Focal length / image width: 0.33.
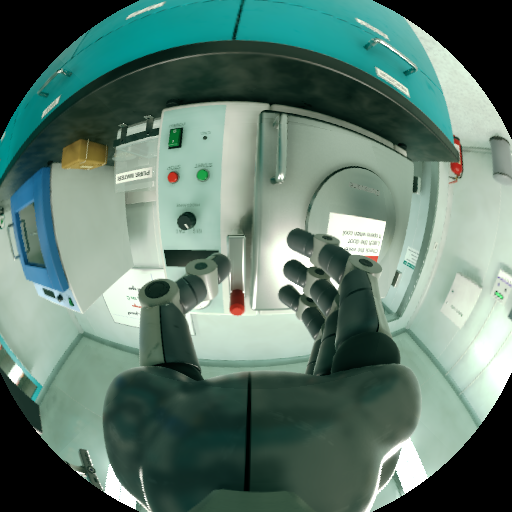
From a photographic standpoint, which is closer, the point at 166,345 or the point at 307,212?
the point at 166,345

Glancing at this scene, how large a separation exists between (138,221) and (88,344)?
67.70 inches

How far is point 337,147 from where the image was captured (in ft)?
0.665

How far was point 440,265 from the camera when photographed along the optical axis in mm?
1113

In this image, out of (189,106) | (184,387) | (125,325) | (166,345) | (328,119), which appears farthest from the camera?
(125,325)

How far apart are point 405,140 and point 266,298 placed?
1.514ft

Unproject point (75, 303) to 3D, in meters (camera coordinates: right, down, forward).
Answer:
(-0.652, 0.171, 0.342)

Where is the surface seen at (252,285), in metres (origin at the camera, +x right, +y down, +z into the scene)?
(-0.006, 0.049, 0.280)

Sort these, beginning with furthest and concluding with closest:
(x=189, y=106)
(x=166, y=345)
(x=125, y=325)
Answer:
(x=125, y=325) → (x=189, y=106) → (x=166, y=345)

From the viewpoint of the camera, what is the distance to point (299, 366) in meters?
1.301

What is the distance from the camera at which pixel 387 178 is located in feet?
0.730

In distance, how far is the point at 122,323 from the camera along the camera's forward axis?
42.28 inches

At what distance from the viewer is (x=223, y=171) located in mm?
245

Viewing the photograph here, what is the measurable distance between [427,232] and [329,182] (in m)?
1.845

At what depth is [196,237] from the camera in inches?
11.01

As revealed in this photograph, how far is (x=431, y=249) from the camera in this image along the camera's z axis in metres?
1.104

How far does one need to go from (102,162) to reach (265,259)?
1.704ft

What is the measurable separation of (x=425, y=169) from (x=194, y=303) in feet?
8.764

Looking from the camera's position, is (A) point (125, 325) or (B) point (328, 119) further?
(A) point (125, 325)

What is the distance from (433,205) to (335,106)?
180.1cm

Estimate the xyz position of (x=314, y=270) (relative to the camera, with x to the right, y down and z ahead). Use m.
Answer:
(0.049, 0.012, 0.137)

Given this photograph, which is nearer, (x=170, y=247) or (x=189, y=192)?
(x=189, y=192)

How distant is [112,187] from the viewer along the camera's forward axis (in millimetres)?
521
